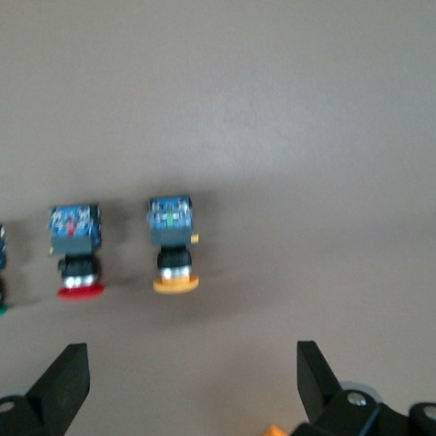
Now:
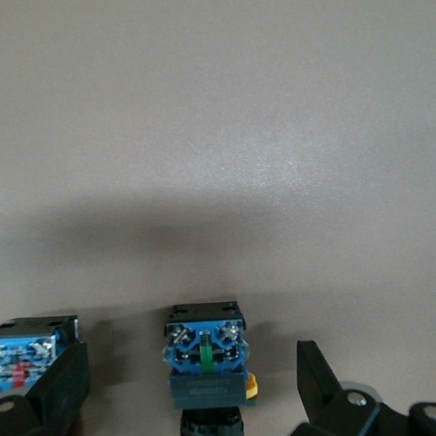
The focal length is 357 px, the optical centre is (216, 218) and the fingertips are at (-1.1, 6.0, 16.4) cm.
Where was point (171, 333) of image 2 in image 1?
[151, 205]
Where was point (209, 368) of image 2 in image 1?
[171, 225]
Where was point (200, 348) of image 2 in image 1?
[166, 216]
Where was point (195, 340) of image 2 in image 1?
[163, 209]
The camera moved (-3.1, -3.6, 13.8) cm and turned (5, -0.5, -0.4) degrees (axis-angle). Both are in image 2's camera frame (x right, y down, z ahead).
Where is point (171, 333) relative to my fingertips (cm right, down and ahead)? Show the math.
Same point in image 1: (151, 205)
Lens distortion: small
Corrected for the turn = (151, 205) rotated by (-5, 0.5, 0.4) degrees = (154, 236)
Disparity in y = 236 - 333 = -97 px
Pixels from centre = 236 - 218 = 18 px
Depth = (focal length · move down - pixels from centre · move ahead) / disparity = (357 · (-3.6) - 18 · 13.8) / (-97) = (-1285.2 - 248.4) / (-97) = -1533.6 / (-97) = 15.8 cm
Right of the camera = (x - centre x) · depth / focal length = (171 - 216) · 15.8 / 357 = -2.0 cm
Down from the camera = (y - centre y) · depth / focal length = (333 - 218) · 15.8 / 357 = 5.1 cm
Offset = (right, down, depth) - fingertips = (-2.0, 5.1, 15.8) - (-1.1, 6.0, 16.4) = (-0.9, -0.9, -0.6) cm
Would closing now pinch that exact spot? yes
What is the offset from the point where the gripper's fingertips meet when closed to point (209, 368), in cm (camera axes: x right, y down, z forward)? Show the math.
Same point in image 1: (171, 225)
Lens distortion: small
Corrected for the turn = (171, 225) rotated by (-5, 0.5, 0.4) degrees = (174, 256)
Disparity in y = 256 - 368 = -112 px
Pixels from centre = 256 - 218 = 38 px
Depth = (focal length · move down - pixels from centre · move ahead) / disparity = (357 · (-3.6) - 38 · 13.8) / (-112) = (-1285.2 - 524.4) / (-112) = -1809.6 / (-112) = 16.2 cm
Right of the camera = (x - centre x) · depth / focal length = (209 - 216) · 16.2 / 357 = -0.3 cm
Down from the camera = (y - centre y) · depth / focal length = (368 - 218) · 16.2 / 357 = 6.8 cm
Offset = (right, down, depth) - fingertips = (-0.3, 6.8, 16.2) - (-1.1, 6.0, 16.4) = (0.8, 0.8, -0.2) cm
Would closing now pinch that exact spot? yes
